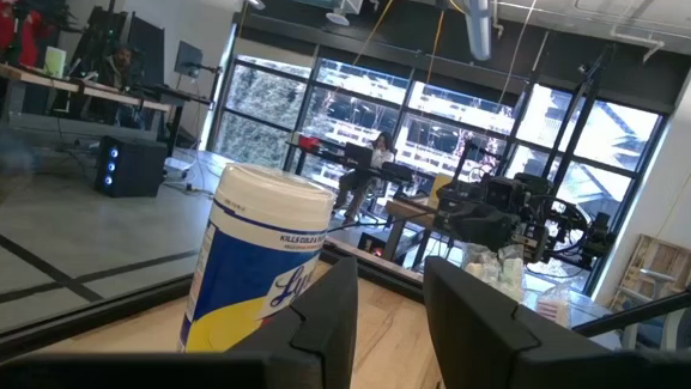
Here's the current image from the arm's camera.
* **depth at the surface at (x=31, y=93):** 2.896 metres
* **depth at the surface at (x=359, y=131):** 4.893 metres
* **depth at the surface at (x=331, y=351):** 0.061 metres
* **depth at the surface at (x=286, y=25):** 5.207 metres
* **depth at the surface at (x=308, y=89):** 5.088 metres
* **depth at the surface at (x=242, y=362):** 0.035 metres
